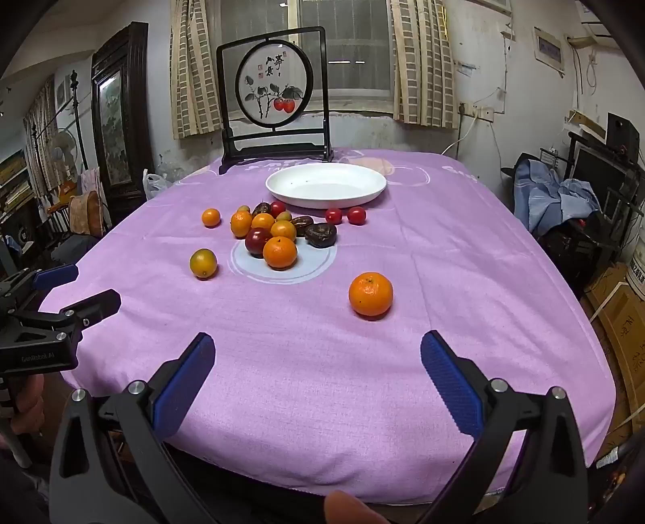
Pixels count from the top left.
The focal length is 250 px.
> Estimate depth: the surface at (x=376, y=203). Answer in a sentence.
In camera coordinates, the surface at (x=376, y=203) has a depth of 469mm.
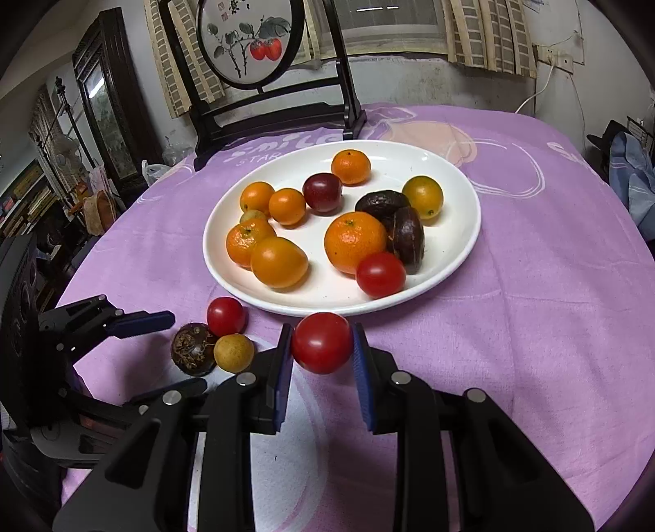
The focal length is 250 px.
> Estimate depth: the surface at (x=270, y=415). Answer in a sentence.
In camera coordinates, the surface at (x=270, y=415) has a depth of 65mm.
